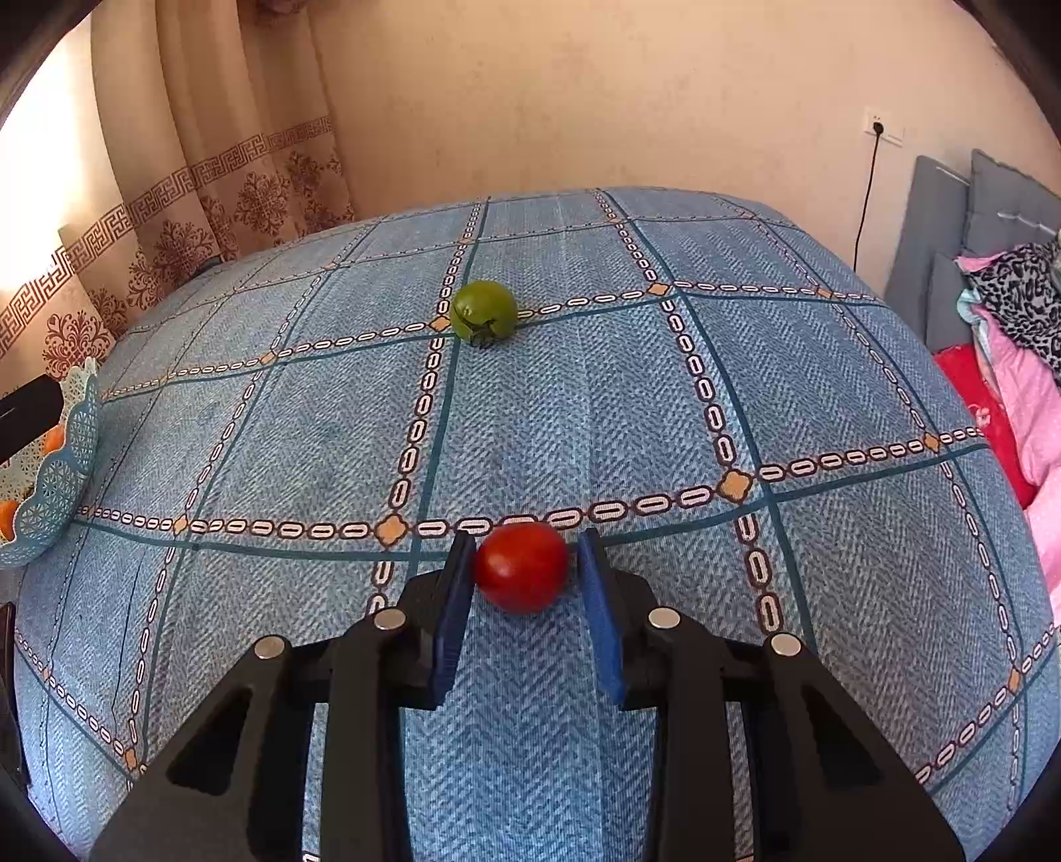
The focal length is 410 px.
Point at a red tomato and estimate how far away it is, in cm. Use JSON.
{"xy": [522, 567], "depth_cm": 10.6}
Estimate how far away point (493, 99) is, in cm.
72.6
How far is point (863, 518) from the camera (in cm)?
11.0
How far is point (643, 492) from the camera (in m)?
0.139
